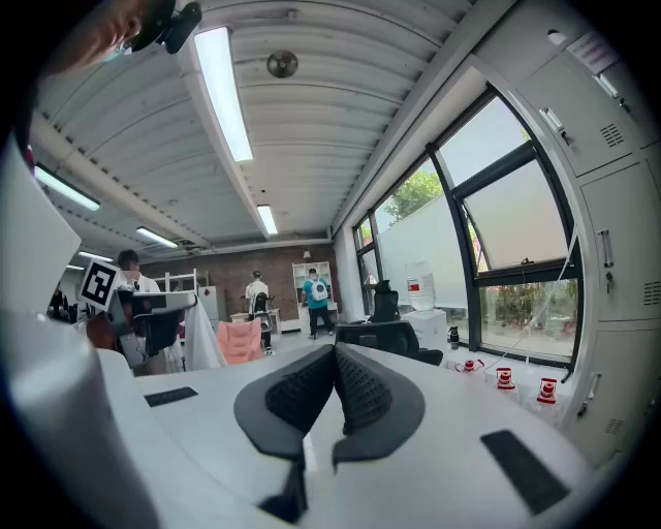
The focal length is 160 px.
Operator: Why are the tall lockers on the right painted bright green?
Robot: They're not green; they're pale grey or white.
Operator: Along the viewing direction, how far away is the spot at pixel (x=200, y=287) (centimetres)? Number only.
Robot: 372
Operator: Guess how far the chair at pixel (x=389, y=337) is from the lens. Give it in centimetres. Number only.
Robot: 54
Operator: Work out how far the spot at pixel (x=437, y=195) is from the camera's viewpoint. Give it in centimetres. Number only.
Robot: 163
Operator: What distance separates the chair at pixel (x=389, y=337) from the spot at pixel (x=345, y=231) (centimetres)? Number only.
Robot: 389
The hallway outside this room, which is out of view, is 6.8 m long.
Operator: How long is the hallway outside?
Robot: The hallway outside is 6.8 m long.
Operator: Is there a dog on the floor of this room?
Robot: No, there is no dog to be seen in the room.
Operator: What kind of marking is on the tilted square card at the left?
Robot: It has a blocky black-and-white pattern, like a printed square code marker.
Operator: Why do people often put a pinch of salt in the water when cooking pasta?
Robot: Salt seasons the pasta as it cooks, giving it more flavour.
